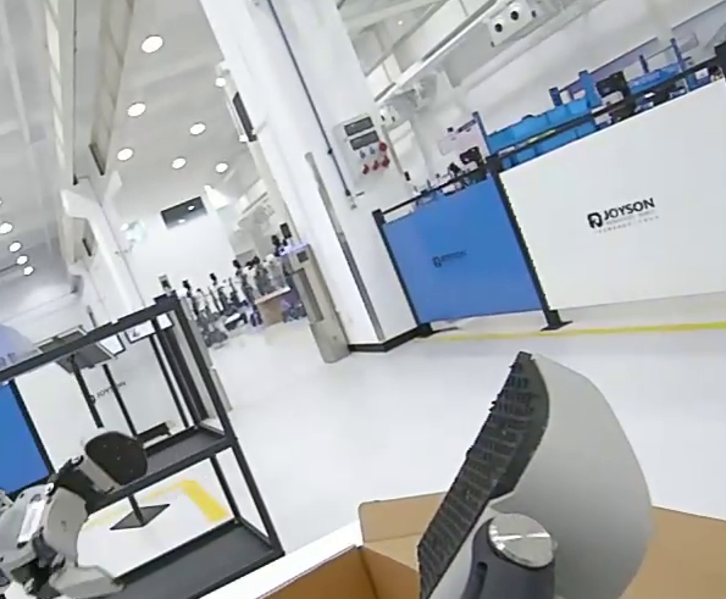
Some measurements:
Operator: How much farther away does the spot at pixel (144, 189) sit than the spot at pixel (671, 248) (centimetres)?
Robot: 239
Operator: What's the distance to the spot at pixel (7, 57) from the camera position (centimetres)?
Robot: 457
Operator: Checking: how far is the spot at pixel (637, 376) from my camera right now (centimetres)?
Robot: 281
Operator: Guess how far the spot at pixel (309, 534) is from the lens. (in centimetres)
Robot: 222
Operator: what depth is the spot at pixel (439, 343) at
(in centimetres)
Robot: 441
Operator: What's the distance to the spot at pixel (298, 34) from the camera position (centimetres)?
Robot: 410
